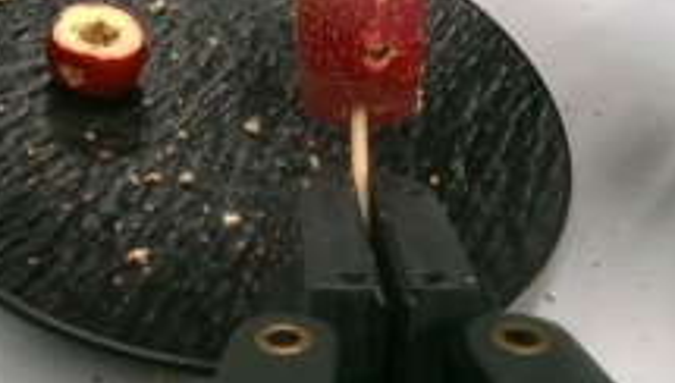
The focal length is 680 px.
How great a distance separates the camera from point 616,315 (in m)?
0.209

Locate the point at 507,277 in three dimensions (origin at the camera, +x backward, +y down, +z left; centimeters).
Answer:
(-18.0, 2.2, -4.4)

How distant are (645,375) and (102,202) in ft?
0.515

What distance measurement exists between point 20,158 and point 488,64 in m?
0.161

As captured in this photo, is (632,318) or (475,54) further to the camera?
(475,54)

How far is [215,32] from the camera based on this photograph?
0.789ft

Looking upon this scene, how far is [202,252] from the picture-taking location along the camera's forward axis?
173 mm

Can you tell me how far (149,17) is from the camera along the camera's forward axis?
0.776ft

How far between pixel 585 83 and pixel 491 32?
0.059 m

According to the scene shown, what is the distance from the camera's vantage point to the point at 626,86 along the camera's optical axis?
11.74 inches

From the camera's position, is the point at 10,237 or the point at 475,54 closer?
the point at 10,237

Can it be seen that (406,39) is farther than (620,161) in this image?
No

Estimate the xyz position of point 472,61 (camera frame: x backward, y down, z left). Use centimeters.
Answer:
(-25.0, -4.7, -4.8)

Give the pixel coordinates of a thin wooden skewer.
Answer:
(356, 149)

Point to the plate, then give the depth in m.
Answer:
(17, 205), 0.164 m

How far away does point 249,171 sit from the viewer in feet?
0.656

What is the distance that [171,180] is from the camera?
0.621 ft

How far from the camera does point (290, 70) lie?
0.237 meters

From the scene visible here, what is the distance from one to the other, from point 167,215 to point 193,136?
0.110ft
